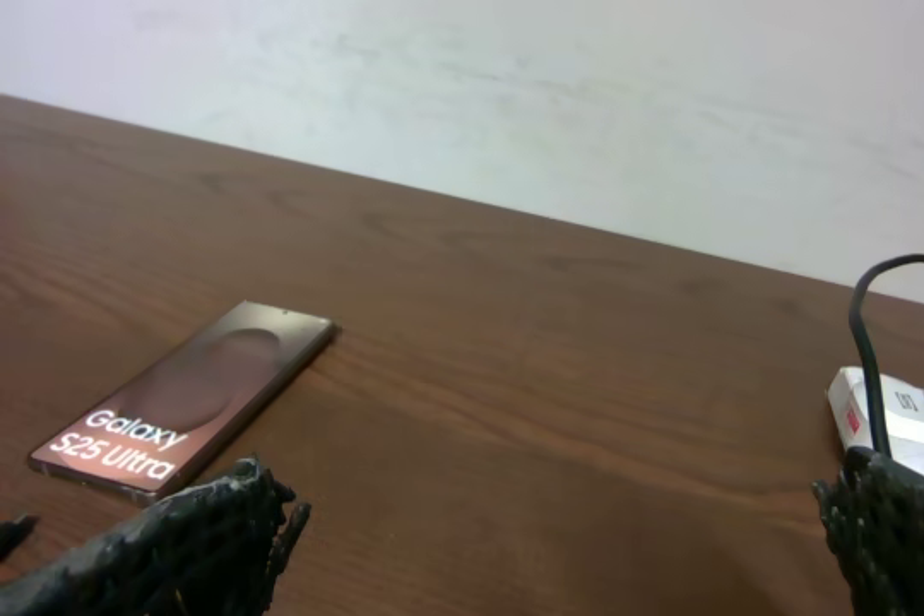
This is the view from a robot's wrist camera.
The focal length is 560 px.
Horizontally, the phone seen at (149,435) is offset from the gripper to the left.
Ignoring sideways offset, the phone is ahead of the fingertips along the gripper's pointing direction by 15.5 cm.
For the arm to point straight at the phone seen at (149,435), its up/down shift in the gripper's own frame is 10.7 cm down.
